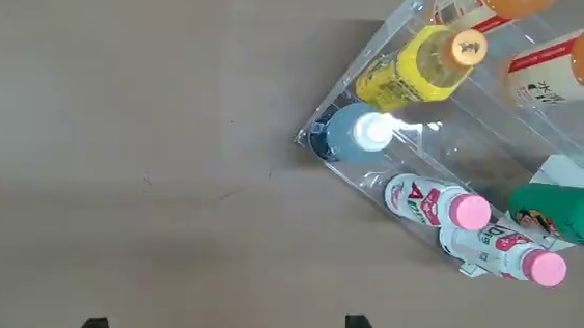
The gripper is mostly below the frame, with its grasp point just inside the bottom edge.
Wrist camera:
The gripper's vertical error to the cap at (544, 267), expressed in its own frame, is 7.7 cm down.
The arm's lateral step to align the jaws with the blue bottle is 11.0 cm right.
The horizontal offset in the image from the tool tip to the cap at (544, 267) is 32.9 cm right.
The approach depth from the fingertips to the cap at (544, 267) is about 28.0 cm.
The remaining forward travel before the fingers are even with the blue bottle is 26.4 cm.
